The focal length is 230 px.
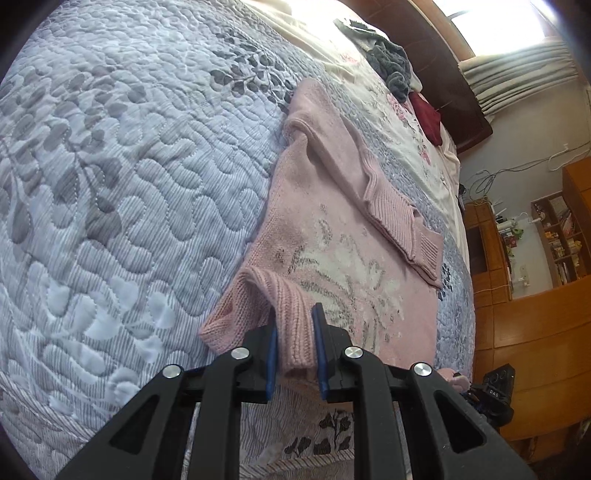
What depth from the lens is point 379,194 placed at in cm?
34.8

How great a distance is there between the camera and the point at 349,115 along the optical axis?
1.371 ft

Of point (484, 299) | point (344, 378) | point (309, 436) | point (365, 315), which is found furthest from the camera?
point (484, 299)

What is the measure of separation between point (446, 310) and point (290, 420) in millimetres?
482

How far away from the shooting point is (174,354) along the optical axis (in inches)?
4.42

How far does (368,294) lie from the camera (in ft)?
0.812

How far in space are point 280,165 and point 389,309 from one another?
0.238 meters

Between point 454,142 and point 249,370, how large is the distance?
83.76 inches

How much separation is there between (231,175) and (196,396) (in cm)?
15.5

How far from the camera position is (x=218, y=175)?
0.524 feet

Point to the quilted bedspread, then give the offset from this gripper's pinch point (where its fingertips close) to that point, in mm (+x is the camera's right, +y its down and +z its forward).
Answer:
[111,185], offset (-111, -74, -31)

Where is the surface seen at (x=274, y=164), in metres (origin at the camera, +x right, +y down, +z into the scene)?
(-0.021, -0.086, 0.214)

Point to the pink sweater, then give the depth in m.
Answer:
(333, 236), 0.240 m

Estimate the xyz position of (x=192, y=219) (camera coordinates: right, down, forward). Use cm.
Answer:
(-6.9, -2.1, 14.0)

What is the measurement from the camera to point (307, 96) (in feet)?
0.882

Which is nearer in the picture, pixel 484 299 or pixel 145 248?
pixel 145 248

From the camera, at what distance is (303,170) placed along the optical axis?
228mm

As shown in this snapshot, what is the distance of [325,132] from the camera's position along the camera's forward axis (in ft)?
0.923

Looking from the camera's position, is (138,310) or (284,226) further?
(284,226)
